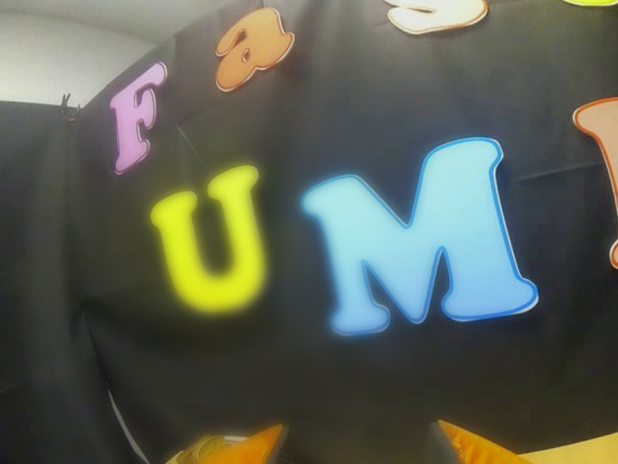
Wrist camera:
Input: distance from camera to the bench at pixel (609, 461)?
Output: Around 0.305 m
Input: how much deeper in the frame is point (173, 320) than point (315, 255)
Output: Around 0.148 m
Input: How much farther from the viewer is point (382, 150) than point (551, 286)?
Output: Around 0.129 m
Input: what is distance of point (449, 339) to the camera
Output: Around 0.497 m
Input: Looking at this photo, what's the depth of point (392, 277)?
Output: Around 0.537 m
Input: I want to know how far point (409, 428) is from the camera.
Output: Around 0.529 m
